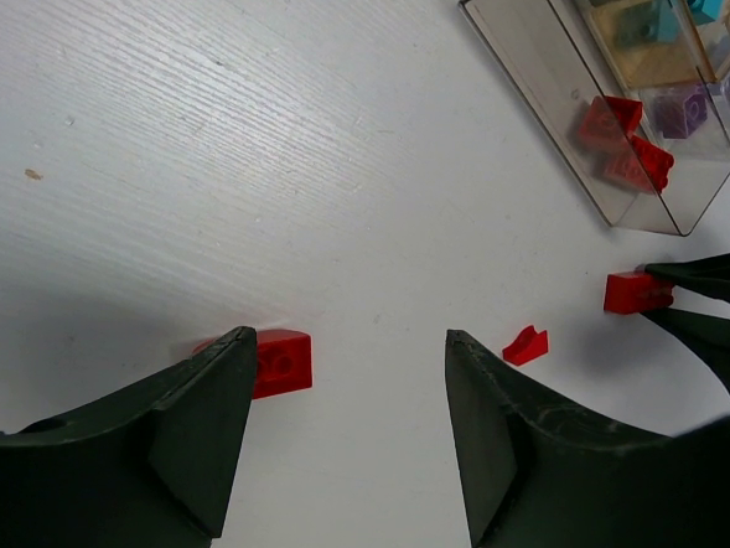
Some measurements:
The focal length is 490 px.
(1) Is distance camera to the spot at pixel <694, 170> smaller than 510mm?
Solution: yes
(2) I need the actual distance from the spot at pixel <32, 159> to the spot at pixel <29, 393>, not the on-screen one. (in mm)
Solution: 113mm
(3) Tell me how far into the scene the spot at pixel <403, 372> sits, measured from the camera. (in mm)
Solution: 334mm
(4) Tell me the distance from the viewpoint to the spot at pixel <174, 258>. (in mm)
Solution: 254mm
(5) Estimate the distance that separates the spot at pixel <174, 258> and the spot at pixel <403, 372>. (in mm)
Solution: 168mm
